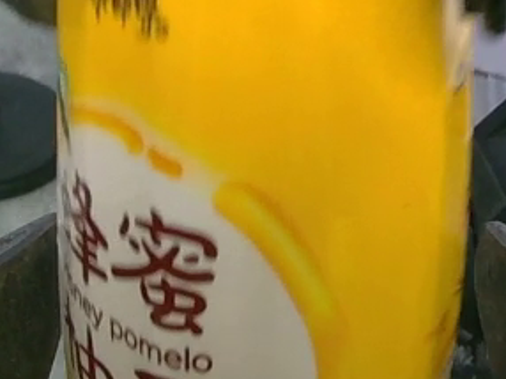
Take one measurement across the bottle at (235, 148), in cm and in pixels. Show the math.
Actual size ≈ 4.9 cm
Edge pixels: (62, 148), (467, 148)
Size in the image = 467 − 62 = 405 px
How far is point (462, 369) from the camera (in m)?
0.391
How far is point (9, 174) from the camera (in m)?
0.415
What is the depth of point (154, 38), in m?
0.069
